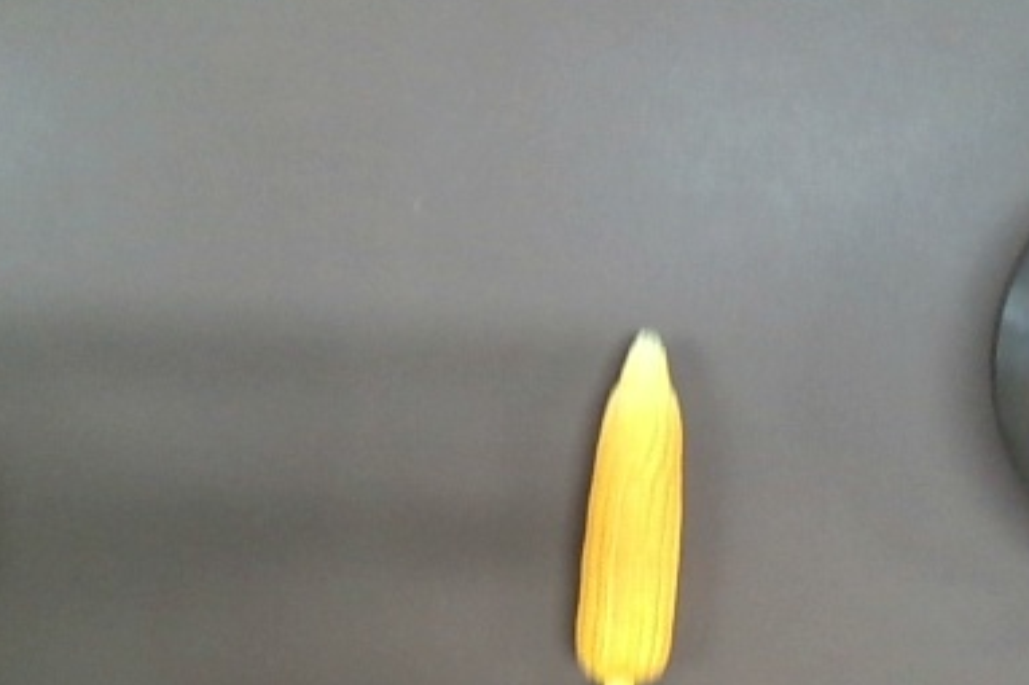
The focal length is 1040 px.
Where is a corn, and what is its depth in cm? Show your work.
Pixel: (630, 554)
Opposite edges: (587, 527), (678, 534)
Apparent size = √((678 − 587)² + (534 − 527)²) = 91 px
True size ≈ 4.6 cm
Depth = focal length × true size ÷ apparent size = 1040 × 4.6 ÷ 91 = 52.6 cm
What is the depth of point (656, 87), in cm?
52.0
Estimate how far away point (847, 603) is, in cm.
56.9
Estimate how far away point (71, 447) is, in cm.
57.1
